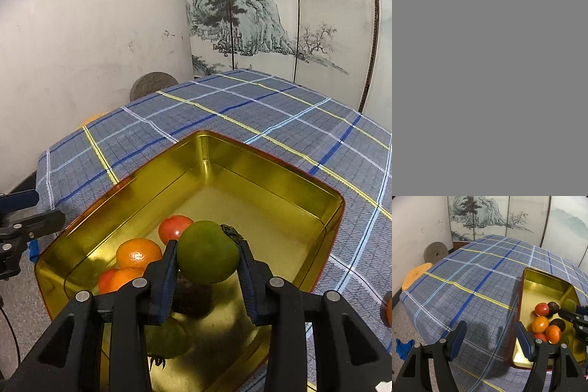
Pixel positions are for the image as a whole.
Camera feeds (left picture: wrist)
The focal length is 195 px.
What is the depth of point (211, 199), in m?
0.209
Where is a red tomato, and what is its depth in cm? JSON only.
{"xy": [173, 227], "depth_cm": 15.9}
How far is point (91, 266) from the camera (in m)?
0.163
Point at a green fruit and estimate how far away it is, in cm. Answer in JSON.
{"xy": [207, 253], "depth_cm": 9.5}
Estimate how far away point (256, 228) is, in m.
0.183
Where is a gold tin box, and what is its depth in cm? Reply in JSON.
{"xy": [271, 171], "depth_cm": 18.9}
